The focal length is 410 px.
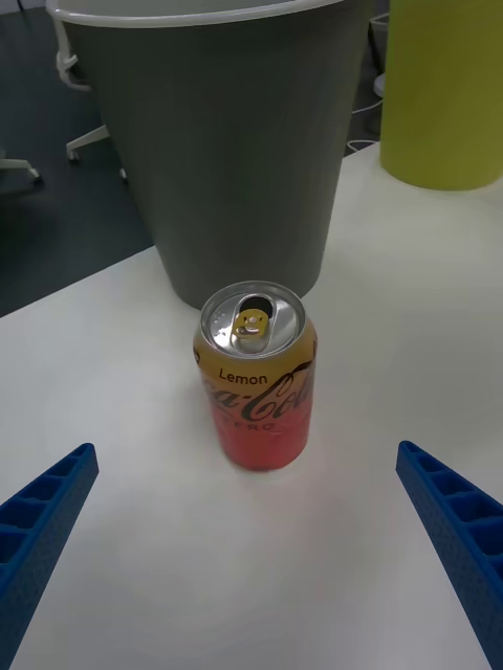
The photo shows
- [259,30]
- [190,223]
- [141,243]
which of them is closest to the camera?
[259,30]

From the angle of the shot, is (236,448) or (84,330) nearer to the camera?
(236,448)

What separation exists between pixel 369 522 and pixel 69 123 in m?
2.989

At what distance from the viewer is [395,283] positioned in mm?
390

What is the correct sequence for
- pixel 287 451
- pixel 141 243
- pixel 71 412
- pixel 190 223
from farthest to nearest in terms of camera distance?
1. pixel 141 243
2. pixel 71 412
3. pixel 190 223
4. pixel 287 451

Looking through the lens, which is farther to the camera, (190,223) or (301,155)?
(190,223)

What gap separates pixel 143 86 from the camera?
0.723 feet

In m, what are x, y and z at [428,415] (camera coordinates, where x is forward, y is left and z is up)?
(0.296, -0.128, -0.056)

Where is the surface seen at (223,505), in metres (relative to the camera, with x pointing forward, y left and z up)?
(0.263, 0.017, -0.108)

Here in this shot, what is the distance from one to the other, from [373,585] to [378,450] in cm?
8.3

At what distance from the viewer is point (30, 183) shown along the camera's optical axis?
2.088 meters

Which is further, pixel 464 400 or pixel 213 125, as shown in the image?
pixel 464 400

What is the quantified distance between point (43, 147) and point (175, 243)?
255.4cm

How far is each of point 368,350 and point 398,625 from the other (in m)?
0.189

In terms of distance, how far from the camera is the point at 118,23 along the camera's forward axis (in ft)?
0.648

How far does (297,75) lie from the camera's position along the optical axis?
0.729 feet

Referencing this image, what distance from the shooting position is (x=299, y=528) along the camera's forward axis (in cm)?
25.1

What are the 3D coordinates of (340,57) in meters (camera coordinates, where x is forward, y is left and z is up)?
(0.232, -0.051, 0.160)

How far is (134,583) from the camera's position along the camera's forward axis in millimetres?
237

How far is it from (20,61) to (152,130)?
4.426 metres

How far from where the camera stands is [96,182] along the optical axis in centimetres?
203.1

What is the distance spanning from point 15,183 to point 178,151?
229.2 cm

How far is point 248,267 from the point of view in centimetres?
32.9
